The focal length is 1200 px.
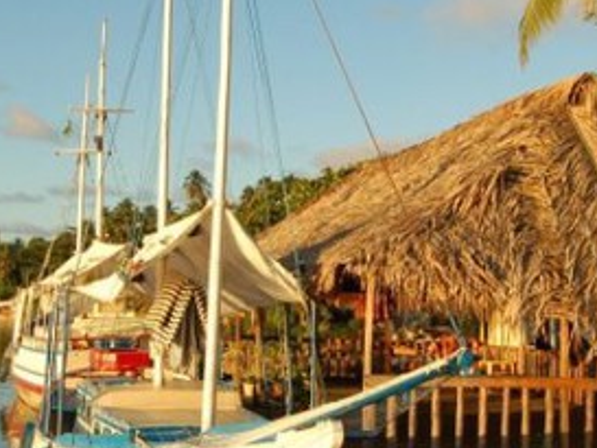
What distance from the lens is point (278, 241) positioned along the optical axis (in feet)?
68.4

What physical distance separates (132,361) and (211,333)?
14.7 meters

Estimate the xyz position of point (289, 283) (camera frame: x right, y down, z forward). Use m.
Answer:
(-0.10, 0.63, 12.92)

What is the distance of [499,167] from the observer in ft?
48.1

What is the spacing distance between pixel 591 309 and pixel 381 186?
6.42m

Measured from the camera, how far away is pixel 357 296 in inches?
836

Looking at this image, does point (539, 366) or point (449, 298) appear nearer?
point (449, 298)

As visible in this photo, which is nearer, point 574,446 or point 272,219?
point 574,446

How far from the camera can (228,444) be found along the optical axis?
36.1ft

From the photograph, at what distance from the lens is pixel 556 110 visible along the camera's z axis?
16240 millimetres

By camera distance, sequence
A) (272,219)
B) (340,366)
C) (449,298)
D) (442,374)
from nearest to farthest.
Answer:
1. (442,374)
2. (449,298)
3. (340,366)
4. (272,219)

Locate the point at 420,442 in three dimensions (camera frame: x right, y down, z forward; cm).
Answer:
(144, 258, 1432)

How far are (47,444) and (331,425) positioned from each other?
5.49 metres

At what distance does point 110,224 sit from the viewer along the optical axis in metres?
76.4

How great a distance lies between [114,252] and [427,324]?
6.89 metres

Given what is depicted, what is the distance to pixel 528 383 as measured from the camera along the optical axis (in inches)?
511

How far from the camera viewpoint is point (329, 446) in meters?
10.5

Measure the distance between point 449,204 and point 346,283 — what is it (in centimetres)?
306

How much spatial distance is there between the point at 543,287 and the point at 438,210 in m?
1.55

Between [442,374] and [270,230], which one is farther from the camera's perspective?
[270,230]

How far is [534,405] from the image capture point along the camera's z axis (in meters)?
15.2

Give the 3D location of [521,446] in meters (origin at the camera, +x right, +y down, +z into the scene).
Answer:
(2.44, 2.43, 13.26)

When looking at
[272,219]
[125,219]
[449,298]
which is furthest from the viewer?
[125,219]
